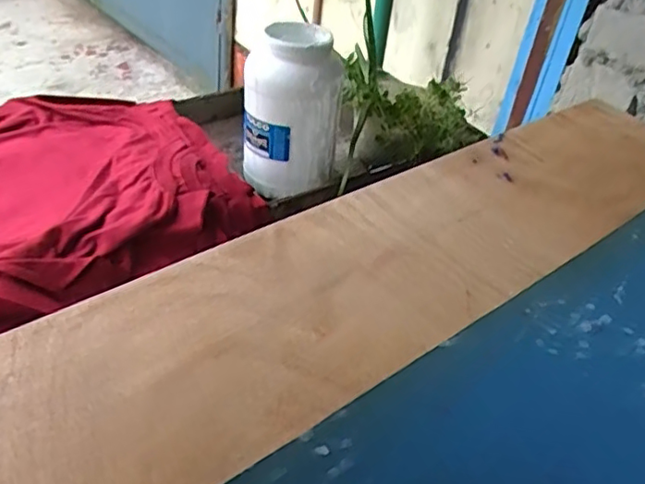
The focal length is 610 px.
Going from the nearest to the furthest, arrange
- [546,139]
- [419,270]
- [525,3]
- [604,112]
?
[419,270]
[546,139]
[604,112]
[525,3]

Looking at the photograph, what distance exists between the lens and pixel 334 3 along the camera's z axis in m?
2.000

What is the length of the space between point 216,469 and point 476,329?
32.2 cm

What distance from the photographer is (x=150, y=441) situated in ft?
1.781

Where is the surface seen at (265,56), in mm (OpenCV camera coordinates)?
(-82, -267, 877)

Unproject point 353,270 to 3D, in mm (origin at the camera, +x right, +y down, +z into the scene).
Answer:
(37, 34, 735)

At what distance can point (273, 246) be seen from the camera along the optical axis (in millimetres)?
760

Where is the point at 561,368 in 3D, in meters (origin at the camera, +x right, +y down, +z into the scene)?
(0.256, 0.135, 0.651)

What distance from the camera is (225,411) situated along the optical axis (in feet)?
1.890

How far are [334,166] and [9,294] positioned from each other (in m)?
0.557

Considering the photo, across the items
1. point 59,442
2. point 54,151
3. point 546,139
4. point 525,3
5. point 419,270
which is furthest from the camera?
point 525,3

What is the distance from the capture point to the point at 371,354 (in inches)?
25.24

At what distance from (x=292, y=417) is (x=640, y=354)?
1.312 ft

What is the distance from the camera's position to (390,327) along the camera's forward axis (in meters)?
0.672

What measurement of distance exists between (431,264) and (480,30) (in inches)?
41.84

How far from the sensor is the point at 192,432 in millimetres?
555

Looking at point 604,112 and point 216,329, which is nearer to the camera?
point 216,329

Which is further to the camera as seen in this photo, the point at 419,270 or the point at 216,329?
the point at 419,270

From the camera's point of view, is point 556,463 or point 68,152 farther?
point 68,152

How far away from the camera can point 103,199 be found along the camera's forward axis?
799 millimetres

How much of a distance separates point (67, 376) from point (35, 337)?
6.3 centimetres

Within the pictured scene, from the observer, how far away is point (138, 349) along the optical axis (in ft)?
2.037

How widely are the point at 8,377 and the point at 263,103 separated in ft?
1.684
